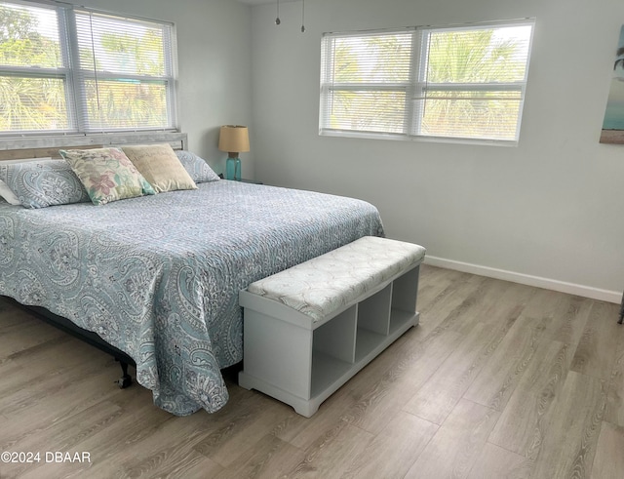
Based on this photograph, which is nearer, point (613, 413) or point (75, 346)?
point (613, 413)

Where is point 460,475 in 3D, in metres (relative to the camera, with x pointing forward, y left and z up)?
(1.74, -0.56, -0.88)

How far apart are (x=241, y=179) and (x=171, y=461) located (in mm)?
3361

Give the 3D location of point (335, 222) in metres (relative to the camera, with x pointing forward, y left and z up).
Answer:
(2.83, -0.14, 0.10)

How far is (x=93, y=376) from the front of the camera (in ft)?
7.58

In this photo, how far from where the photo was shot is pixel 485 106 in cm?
370

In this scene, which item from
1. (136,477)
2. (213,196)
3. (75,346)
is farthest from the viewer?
(213,196)

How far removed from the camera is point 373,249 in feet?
9.07

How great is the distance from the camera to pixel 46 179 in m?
2.85

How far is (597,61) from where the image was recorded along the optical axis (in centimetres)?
317

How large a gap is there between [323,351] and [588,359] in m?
1.50

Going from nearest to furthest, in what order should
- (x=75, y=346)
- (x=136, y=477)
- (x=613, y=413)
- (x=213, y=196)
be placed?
1. (x=136, y=477)
2. (x=613, y=413)
3. (x=75, y=346)
4. (x=213, y=196)

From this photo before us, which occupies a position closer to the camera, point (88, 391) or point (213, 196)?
point (88, 391)

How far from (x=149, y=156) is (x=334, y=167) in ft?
5.92

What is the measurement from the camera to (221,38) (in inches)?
176

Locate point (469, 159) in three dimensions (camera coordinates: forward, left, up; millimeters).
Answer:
(3795, -1283, 651)

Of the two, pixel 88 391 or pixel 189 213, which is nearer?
pixel 88 391

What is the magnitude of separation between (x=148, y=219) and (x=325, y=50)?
8.80ft

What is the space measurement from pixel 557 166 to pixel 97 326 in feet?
10.6

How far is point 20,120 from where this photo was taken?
330 centimetres

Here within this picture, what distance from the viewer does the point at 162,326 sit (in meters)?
1.98

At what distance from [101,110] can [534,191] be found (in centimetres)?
347

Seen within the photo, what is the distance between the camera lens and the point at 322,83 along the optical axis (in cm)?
446
